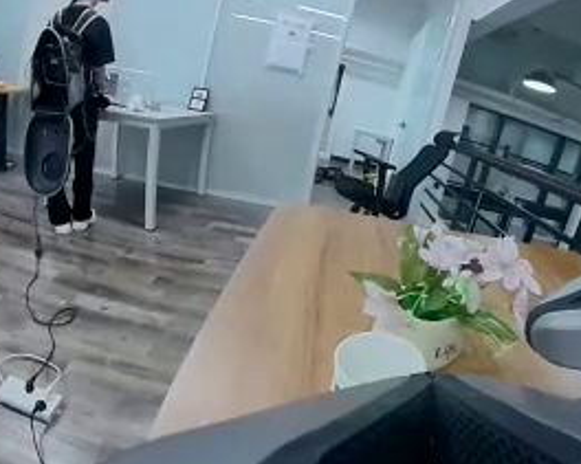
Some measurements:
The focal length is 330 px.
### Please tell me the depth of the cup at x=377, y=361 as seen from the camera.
Approx. 292 mm

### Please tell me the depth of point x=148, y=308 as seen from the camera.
Approx. 1672 mm

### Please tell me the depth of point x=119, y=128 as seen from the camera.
Approx. 3237 mm

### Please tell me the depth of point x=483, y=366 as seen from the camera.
Approx. 393 mm

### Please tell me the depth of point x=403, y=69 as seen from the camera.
Approx. 3390 mm

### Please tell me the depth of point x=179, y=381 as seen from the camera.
Approx. 363 mm

